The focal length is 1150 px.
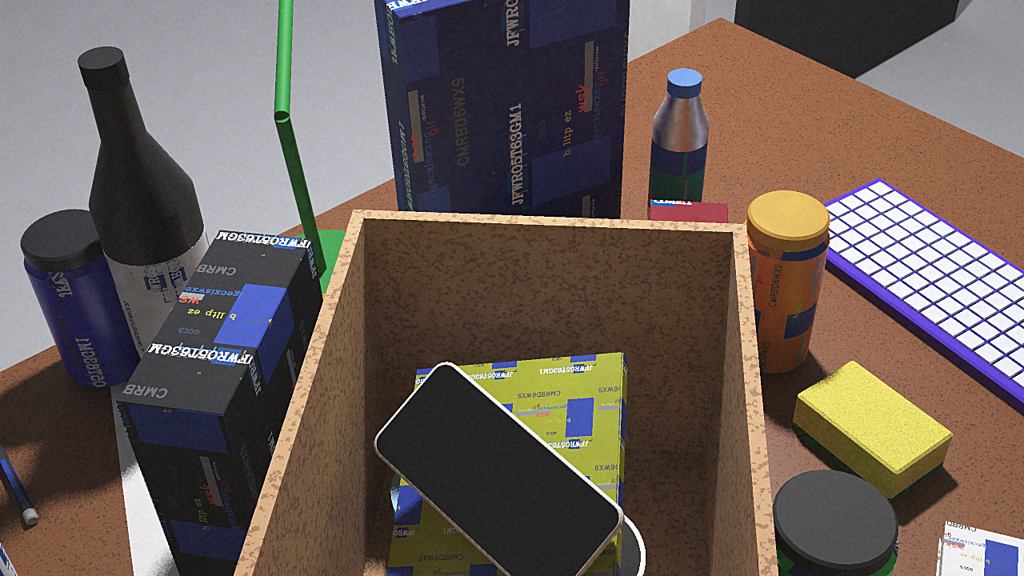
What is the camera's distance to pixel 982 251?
103.2 centimetres

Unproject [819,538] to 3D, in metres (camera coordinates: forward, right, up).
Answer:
(0.675, 0.181, -0.148)

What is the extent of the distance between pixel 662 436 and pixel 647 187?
0.347m

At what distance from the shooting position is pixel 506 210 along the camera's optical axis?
3.328ft

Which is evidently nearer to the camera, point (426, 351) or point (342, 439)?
point (342, 439)

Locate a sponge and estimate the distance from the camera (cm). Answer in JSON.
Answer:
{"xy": [871, 430], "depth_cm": 84.9}

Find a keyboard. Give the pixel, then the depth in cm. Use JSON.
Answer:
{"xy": [933, 282], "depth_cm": 100.6}

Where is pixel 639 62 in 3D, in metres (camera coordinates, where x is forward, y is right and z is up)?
(1.331, 0.148, 0.263)

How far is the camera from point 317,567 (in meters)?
0.677

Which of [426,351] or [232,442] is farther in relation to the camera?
[426,351]

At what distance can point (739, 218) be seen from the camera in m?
1.106

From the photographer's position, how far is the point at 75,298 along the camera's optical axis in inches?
34.84

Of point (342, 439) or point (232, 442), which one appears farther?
point (342, 439)

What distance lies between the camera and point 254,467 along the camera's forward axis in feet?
2.292

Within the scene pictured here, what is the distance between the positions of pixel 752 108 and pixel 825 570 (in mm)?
692

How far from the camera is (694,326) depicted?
0.796 meters

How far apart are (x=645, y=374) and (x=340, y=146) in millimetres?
1694

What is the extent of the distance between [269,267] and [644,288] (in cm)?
25.0

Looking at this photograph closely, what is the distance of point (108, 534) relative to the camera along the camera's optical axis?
843mm
